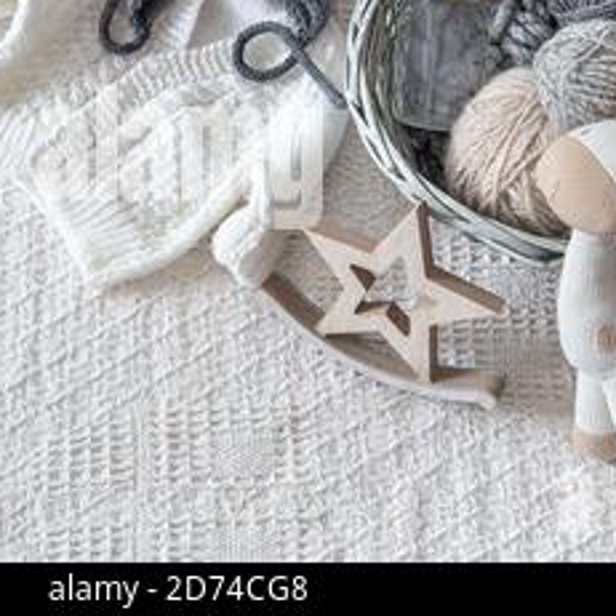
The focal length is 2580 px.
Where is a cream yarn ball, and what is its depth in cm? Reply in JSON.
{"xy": [502, 153], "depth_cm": 162.9}
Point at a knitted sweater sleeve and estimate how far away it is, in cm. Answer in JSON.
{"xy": [286, 177], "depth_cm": 175.3}
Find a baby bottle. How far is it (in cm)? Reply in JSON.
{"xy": [446, 17], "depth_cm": 170.9}
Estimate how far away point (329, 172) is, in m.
1.78
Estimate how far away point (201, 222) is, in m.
1.75
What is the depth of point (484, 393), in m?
1.69
